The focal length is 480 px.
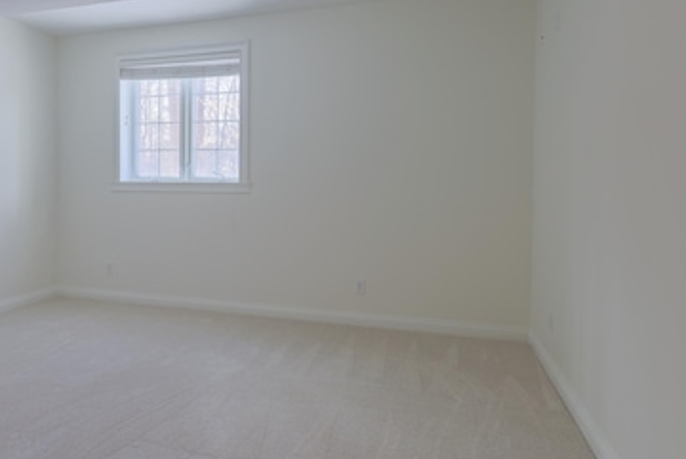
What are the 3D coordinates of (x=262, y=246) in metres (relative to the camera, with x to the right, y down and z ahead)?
(-0.74, 0.14, 4.16)

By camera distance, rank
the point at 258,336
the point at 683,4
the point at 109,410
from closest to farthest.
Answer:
the point at 683,4 < the point at 109,410 < the point at 258,336

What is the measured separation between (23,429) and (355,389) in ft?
5.57

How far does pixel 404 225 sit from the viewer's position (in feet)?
12.9

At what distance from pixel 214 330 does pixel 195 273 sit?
78cm

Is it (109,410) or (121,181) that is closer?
(109,410)

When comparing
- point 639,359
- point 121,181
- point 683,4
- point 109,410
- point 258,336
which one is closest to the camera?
point 683,4

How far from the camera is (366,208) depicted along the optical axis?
3968 millimetres

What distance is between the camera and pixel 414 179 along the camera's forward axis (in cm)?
388

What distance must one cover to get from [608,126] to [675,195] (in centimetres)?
65

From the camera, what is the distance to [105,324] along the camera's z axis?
3724 mm

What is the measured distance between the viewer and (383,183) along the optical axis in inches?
154

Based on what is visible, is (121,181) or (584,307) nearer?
(584,307)

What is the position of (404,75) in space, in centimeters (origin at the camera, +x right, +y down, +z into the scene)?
(45, -123, 382)

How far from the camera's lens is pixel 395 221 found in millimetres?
3939

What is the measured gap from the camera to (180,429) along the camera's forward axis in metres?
2.23

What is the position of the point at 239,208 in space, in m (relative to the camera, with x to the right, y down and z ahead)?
(-0.96, -0.20, 4.18)

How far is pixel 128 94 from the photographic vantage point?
14.3ft

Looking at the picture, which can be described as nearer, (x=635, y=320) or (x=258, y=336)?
(x=635, y=320)

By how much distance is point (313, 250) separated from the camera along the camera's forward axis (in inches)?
161

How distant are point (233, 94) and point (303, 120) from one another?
741 mm

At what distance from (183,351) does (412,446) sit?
1.72m

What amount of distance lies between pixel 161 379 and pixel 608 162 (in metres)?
2.53
